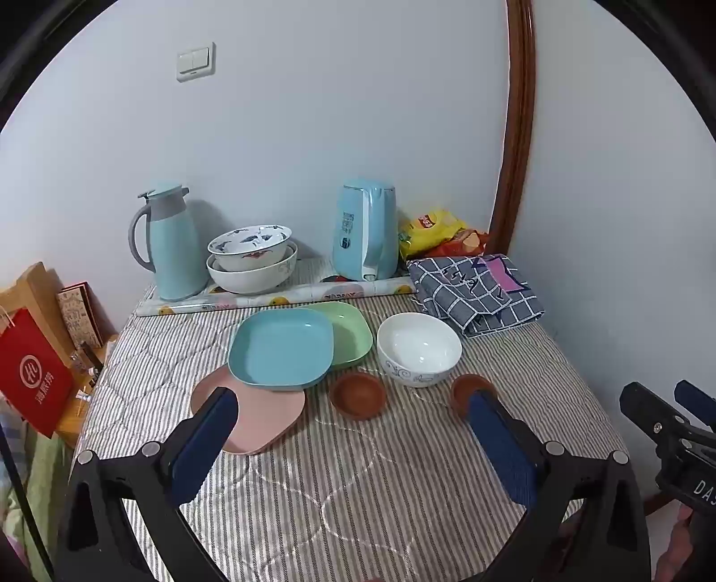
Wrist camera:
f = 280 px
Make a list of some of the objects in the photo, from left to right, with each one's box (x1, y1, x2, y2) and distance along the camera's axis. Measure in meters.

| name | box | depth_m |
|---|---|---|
| light blue electric kettle | [128, 185, 209, 301] | 0.473 |
| pink plate | [190, 365, 305, 455] | 0.328 |
| white bowl | [207, 241, 297, 295] | 0.482 |
| white bowl | [207, 225, 292, 272] | 0.606 |
| blue square plate | [228, 308, 334, 390] | 0.388 |
| green plate | [306, 302, 373, 370] | 0.454 |
| small brown bowl | [329, 372, 387, 420] | 0.355 |
| light blue electric kettle | [332, 180, 398, 281] | 0.527 |
| white bowl | [376, 312, 462, 387] | 0.419 |
| yellow chip bag | [399, 210, 467, 261] | 0.614 |
| folded checkered cloth | [408, 254, 544, 337] | 0.519 |
| red snack bag | [425, 229, 488, 257] | 0.567 |
| small brown bowl | [451, 374, 498, 419] | 0.357 |

